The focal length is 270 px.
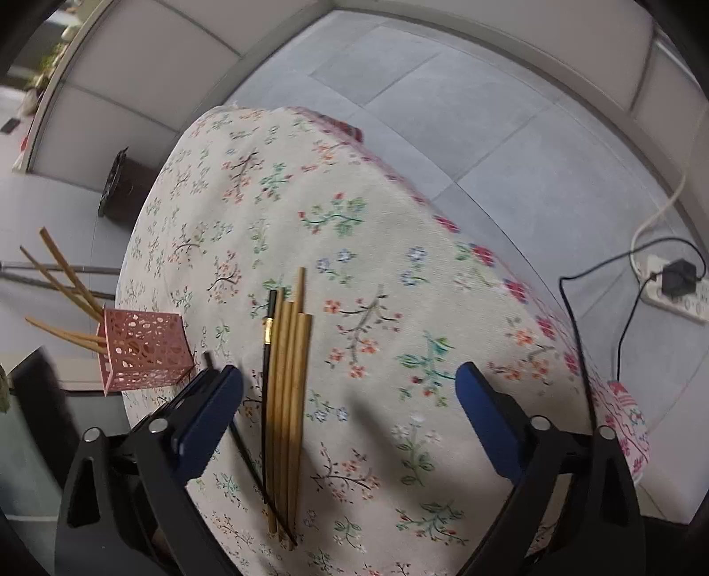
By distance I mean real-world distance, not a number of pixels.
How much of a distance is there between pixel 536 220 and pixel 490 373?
342mm

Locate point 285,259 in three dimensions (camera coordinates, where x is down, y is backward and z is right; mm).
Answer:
(-25, -206, -50)

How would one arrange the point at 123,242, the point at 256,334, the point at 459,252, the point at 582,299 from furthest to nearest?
1. the point at 123,242
2. the point at 582,299
3. the point at 256,334
4. the point at 459,252

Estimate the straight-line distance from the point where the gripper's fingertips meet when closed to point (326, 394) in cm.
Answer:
6.1

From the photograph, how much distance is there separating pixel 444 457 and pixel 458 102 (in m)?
0.576

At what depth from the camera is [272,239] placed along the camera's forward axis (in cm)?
21.5

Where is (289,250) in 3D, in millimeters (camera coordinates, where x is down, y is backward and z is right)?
(-33, -205, -46)

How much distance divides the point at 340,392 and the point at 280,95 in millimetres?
876

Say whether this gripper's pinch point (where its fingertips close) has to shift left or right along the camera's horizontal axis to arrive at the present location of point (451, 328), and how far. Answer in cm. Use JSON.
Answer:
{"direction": "right", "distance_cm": 5.5}

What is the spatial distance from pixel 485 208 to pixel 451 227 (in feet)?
0.970

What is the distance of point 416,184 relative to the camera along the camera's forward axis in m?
0.447

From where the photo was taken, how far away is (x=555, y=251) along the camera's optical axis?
0.327 meters

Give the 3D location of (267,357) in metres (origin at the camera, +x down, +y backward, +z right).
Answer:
(0.050, -0.200, -0.063)

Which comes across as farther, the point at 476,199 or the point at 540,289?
the point at 476,199

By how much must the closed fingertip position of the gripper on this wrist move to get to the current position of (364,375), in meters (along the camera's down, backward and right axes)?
(0.016, -0.037, 0.008)

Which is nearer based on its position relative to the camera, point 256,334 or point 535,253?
point 256,334

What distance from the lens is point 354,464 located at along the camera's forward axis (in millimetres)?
162

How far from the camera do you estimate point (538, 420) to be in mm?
65

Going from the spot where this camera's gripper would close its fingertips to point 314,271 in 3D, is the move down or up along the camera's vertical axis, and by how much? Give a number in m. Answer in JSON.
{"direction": "up", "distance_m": 0.051}

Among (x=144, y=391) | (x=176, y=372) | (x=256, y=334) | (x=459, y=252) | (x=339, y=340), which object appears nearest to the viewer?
(x=459, y=252)

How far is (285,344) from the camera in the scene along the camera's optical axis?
19.2 cm

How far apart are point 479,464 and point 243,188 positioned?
0.302 m

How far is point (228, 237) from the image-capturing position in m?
0.248

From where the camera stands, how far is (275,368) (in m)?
0.195

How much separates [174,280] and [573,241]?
566mm

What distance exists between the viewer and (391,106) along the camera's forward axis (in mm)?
484

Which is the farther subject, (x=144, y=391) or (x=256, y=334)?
(x=144, y=391)
